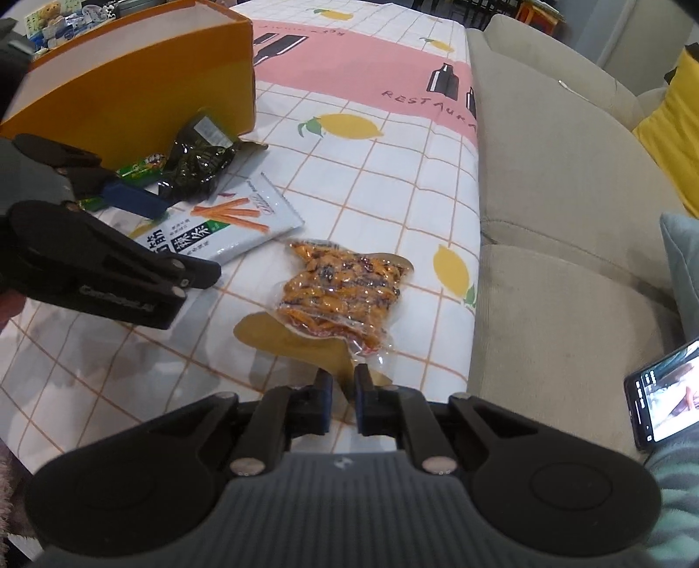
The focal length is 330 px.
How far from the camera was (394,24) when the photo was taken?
0.542m

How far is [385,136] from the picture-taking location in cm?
29.8

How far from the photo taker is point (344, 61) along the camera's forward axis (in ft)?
1.264

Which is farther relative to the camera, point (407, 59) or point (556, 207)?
point (407, 59)

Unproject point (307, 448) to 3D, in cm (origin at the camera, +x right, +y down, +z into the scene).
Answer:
(-2.0, 8.3, 16.3)

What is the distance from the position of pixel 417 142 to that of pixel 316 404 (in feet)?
0.950

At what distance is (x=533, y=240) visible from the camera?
0.291 meters

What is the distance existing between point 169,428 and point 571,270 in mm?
347

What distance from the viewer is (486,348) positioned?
8.70 inches

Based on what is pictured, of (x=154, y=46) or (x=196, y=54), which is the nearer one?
(x=154, y=46)

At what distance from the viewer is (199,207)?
0.216 m

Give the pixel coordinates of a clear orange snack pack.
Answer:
(341, 293)

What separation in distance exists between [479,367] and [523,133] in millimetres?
362

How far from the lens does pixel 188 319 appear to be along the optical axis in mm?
188

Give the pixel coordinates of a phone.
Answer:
(660, 393)

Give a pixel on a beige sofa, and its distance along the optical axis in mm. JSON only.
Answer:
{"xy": [568, 197], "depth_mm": 324}

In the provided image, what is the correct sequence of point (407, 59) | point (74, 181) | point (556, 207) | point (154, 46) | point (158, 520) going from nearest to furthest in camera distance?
1. point (158, 520)
2. point (74, 181)
3. point (154, 46)
4. point (556, 207)
5. point (407, 59)

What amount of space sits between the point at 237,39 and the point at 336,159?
13.9 cm

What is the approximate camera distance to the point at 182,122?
224 mm

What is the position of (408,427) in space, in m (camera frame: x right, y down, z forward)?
(0.015, 0.031, 0.072)
